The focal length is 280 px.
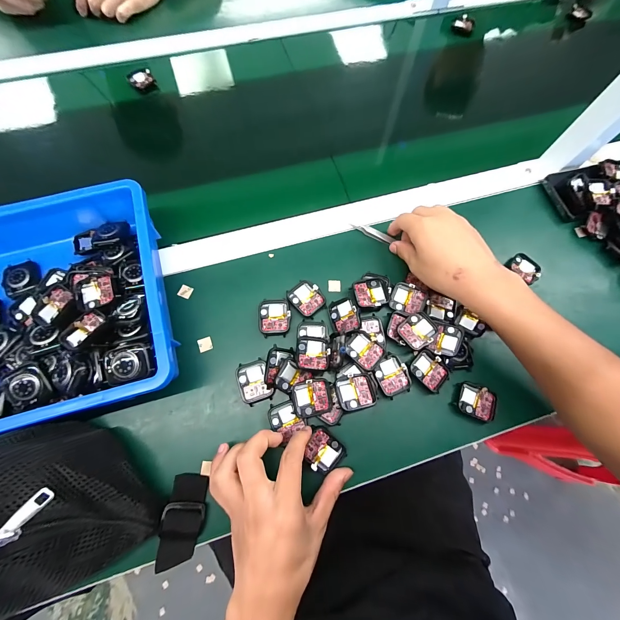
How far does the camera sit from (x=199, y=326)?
1.125 ft

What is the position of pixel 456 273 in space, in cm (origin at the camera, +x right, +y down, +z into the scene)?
(15.0, -3.7, 28.6)

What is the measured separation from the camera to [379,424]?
12.45 inches

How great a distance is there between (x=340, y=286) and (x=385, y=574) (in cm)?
38.6

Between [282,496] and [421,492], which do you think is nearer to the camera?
[282,496]

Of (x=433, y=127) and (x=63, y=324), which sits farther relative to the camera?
(x=433, y=127)

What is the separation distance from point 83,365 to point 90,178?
4.172 feet

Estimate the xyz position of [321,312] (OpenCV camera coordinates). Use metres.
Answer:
(0.014, 0.004, 0.349)

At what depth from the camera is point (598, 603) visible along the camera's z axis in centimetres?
79.2

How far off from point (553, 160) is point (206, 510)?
0.650 meters

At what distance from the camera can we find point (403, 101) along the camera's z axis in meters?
0.719

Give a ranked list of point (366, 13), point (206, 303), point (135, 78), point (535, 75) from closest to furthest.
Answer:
1. point (206, 303)
2. point (135, 78)
3. point (366, 13)
4. point (535, 75)

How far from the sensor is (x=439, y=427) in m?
0.313

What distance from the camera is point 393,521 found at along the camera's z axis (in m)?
0.389

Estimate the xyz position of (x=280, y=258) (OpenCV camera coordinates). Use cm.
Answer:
(-4.0, -6.9, 37.3)

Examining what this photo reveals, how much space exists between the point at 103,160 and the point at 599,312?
1569 mm

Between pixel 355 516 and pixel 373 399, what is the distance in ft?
0.721

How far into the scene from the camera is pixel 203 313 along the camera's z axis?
0.350 m

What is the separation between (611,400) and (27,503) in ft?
1.560

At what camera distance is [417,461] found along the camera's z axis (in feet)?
0.998

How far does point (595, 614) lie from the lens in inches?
30.93

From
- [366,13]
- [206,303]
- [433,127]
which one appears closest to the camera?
[206,303]
